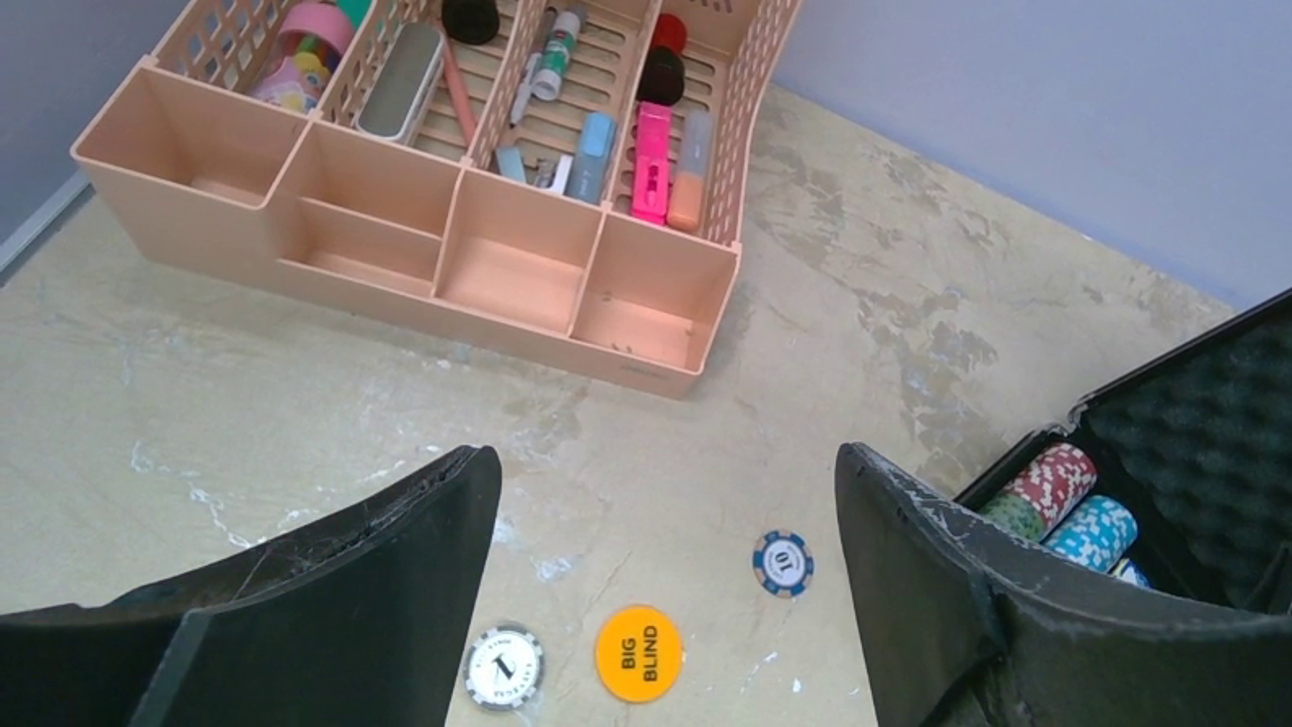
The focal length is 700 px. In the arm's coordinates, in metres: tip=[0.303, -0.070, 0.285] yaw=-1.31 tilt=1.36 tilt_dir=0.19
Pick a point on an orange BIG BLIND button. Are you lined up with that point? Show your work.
Orange BIG BLIND button: pixel (641, 638)
Where the gripper would land if lowered straight down: (523, 626)
Error right in the image ≈ 0.063 m
Error up in the image ≈ -0.003 m
Image right, in the arm's axes = (cos(yaw), sin(yaw)) = (cos(-1.31), sin(-1.31)) = (0.258, -0.966)
Image up, in the arm's axes = (-sin(yaw), cos(yaw)) = (0.966, 0.258)
Move = error right × image right + error up × image up = 0.063 × (0.258, -0.966) + (-0.003) × (0.966, 0.258) = (0.013, -0.062) m
Target = tip + move = (0.303, -0.070) + (0.013, -0.062) = (0.316, -0.132) m
Distance to move = √(0.013² + (-0.062)²) = 0.063 m
Lined up (within 0.02 m)? 0.063 ≥ 0.02, so no
